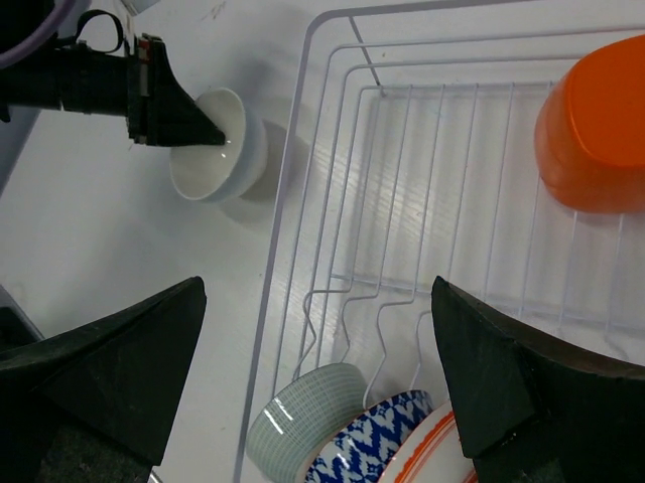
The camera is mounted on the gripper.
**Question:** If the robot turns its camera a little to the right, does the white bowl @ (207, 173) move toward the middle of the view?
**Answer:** no

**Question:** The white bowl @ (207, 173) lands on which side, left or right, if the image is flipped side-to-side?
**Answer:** right

